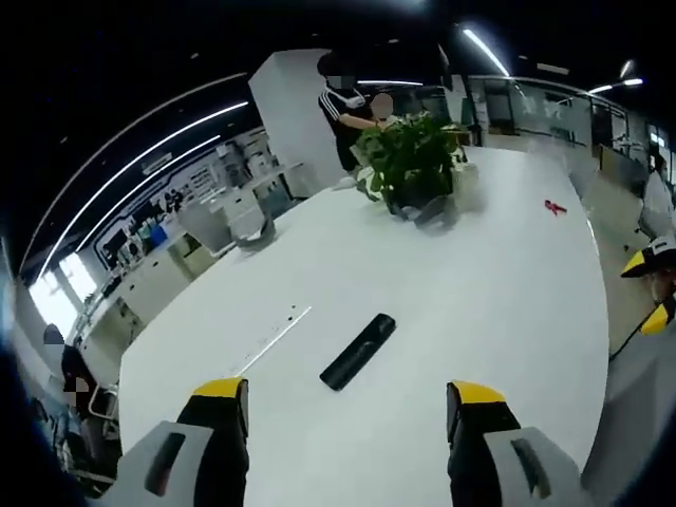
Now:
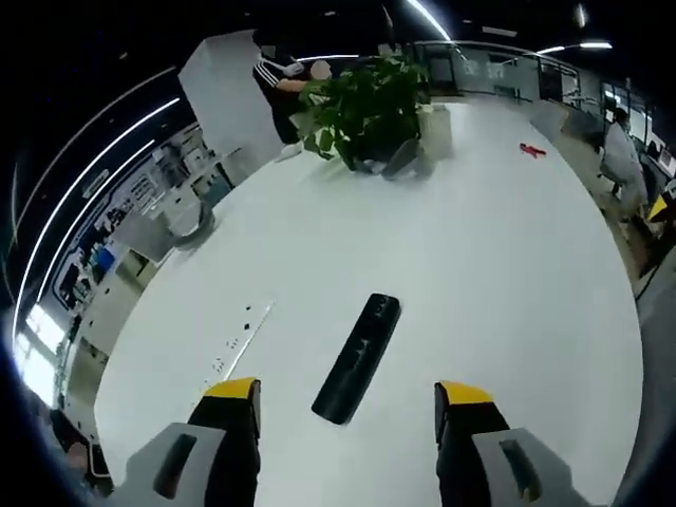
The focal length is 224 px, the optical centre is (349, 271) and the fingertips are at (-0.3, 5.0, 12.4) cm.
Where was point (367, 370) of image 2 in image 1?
[362, 360]
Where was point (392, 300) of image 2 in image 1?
[391, 320]
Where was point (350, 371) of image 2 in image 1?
[351, 358]
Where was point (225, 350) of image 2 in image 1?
[268, 331]
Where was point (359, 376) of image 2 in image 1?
[356, 363]
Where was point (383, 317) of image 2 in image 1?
[382, 330]
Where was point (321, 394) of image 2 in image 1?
[329, 368]
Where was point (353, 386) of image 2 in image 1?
[350, 368]
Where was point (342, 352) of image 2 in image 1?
[350, 345]
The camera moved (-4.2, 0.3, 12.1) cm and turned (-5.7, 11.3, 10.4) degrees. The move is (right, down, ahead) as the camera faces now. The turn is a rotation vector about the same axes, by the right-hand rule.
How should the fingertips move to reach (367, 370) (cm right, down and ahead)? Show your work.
In image 1: (362, 360)
Lens distortion: small
Without the rotation = (362, 360) rotated by (5.7, -11.3, -10.4) degrees = (332, 336)
Shift in x = 332 - 367 = -35 px
Pixels from centre = 332 - 349 = -17 px
Depth = (focal length * move right - pixels from centre * move ahead) / shift = (224 * (-4.2) - (-17) * 12.1) / (-35) = (-940.8 - (-205.7)) / (-35) = -735.1 / (-35) = 21.0 cm
Right of the camera ~ 1.8 cm
Down from the camera ~ 10.0 cm
Offset = (right, down, depth) - fingertips = (1.8, 10.0, 21.0) - (-0.3, 5.0, 12.4) = (2.1, 5.0, 8.6) cm
If I closed now, would that point be between the fingertips? no
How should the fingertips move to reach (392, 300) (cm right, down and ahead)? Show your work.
In image 1: (391, 320)
Lens distortion: small
Without the rotation = (391, 320) rotated by (5.7, -11.3, -10.4) degrees = (352, 292)
Shift in x = 352 - 392 = -40 px
Pixels from centre = 352 - 349 = 3 px
Depth = (focal length * move right - pixels from centre * move ahead) / shift = (224 * (-4.2) - 3 * 12.1) / (-40) = (-940.8 - 36.3) / (-40) = -977.1 / (-40) = 24.4 cm
Right of the camera = (x - centre x) * depth / focal length = (392 - 349) * 24.4 / 224 = 4.7 cm
Down from the camera = (y - centre y) * depth / focal length = (300 - 271) * 24.4 / 224 = 3.2 cm
Offset = (right, down, depth) - fingertips = (4.7, 3.2, 24.4) - (-0.3, 5.0, 12.4) = (5.0, -1.8, 12.0) cm
If I closed now, would that point be between the fingertips? no
